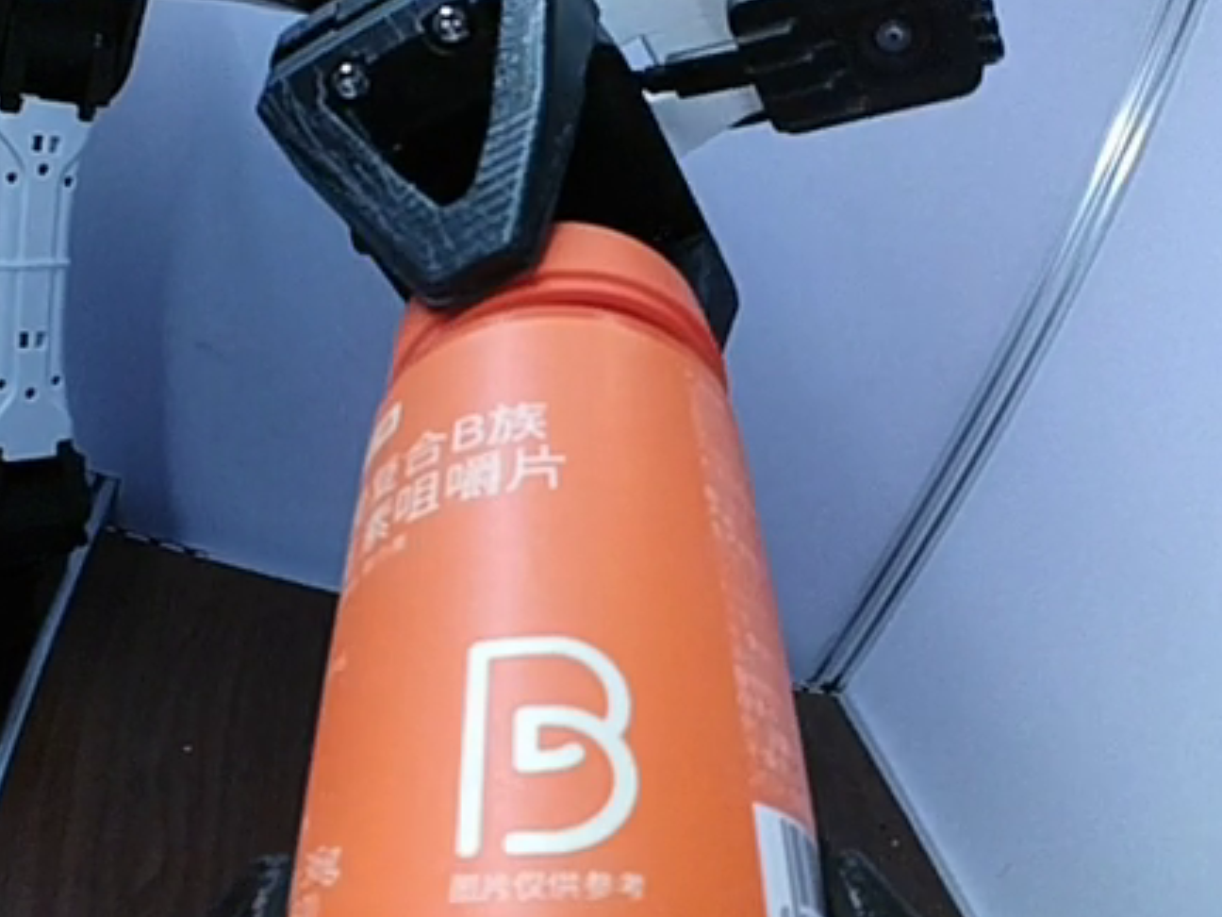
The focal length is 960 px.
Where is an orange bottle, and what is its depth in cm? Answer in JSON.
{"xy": [558, 858], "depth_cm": 7.0}
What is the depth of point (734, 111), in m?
0.21
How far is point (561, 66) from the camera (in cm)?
14.8
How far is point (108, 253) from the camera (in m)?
0.67
